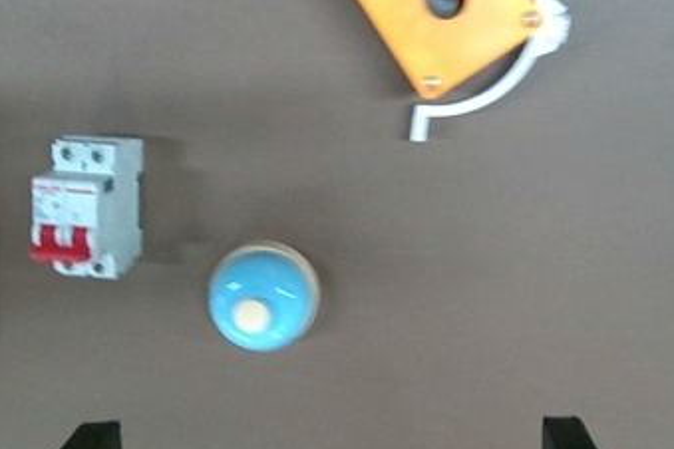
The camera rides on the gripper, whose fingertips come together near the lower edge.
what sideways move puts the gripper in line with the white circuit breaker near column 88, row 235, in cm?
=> 14.3 cm left
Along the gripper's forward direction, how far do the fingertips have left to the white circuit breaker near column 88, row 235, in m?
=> about 0.246 m
